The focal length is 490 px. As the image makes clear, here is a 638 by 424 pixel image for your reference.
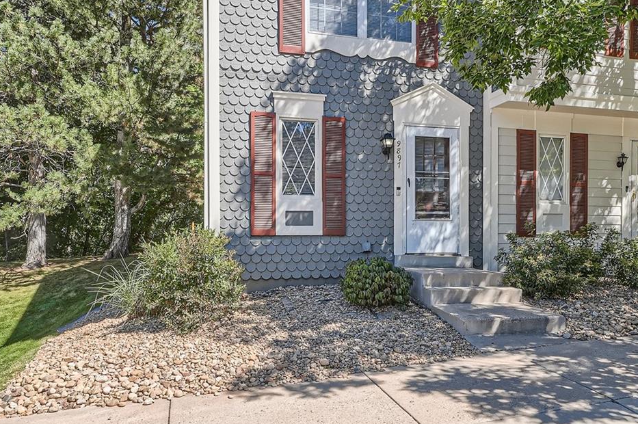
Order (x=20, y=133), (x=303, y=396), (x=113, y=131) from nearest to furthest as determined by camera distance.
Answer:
(x=303, y=396)
(x=20, y=133)
(x=113, y=131)

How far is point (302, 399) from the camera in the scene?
164 inches

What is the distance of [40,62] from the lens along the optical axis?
37.3 ft

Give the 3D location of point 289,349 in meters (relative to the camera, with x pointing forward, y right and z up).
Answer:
(5.33, -0.29, -1.50)

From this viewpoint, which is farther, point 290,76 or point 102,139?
point 102,139

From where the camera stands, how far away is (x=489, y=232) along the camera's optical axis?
8567 millimetres

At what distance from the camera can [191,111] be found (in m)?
12.4

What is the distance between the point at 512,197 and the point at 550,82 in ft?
9.15

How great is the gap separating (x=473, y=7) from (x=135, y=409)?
19.1ft

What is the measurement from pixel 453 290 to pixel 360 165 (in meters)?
2.77

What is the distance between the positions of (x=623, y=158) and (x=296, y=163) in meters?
6.45

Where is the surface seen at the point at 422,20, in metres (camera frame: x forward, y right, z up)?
(7.13, 1.56, 2.82)

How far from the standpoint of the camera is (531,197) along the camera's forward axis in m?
8.75

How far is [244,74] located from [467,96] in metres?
3.93

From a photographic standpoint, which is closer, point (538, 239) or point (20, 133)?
point (538, 239)

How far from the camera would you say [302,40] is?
8.19m

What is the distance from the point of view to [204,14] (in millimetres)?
8116

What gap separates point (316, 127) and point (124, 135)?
19.7 ft

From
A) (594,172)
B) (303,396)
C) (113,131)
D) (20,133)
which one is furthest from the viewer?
(113,131)

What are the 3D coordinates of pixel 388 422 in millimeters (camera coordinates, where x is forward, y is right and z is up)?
(3569, 530, -1583)

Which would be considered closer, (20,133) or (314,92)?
(314,92)

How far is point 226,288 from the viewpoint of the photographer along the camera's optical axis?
623cm

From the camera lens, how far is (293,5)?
26.7 feet
